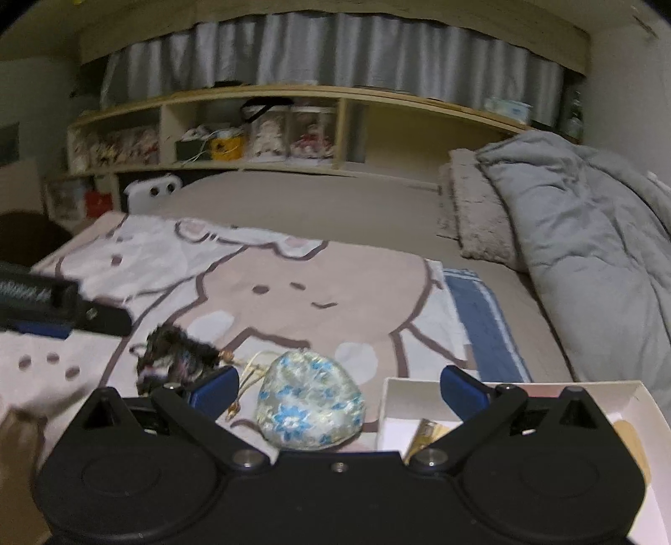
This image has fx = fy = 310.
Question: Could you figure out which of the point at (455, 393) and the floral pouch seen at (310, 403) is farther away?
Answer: That's the floral pouch seen at (310, 403).

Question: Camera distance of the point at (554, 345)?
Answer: Around 386mm.

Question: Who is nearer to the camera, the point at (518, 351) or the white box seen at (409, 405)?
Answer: The white box seen at (409, 405), I think.

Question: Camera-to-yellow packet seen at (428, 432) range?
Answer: Its depth is about 214mm.

